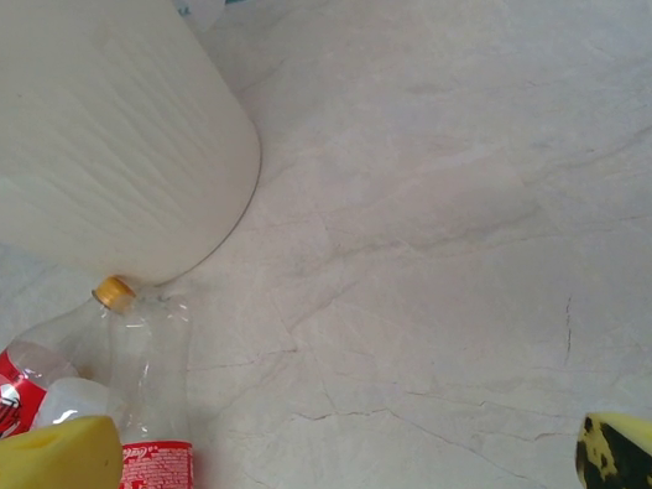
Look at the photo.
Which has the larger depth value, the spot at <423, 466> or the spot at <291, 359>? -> spot at <291, 359>
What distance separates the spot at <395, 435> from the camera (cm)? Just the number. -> 30.3
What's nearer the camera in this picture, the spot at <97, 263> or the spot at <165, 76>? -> spot at <165, 76>
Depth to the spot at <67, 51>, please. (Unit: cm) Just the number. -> 27.7
